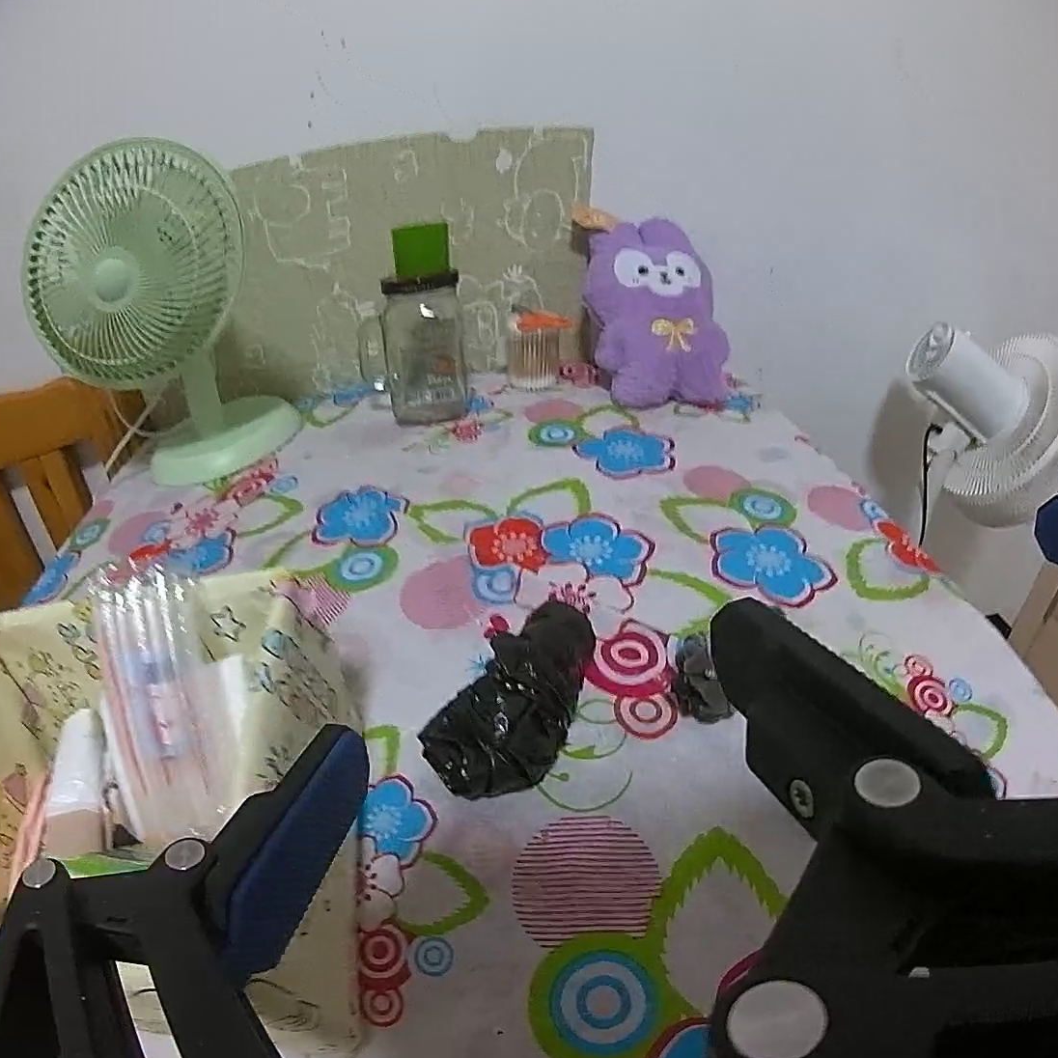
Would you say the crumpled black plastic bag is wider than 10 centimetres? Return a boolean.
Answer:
False
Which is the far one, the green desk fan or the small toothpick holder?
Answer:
The small toothpick holder
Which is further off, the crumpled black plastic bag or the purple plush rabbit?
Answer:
The purple plush rabbit
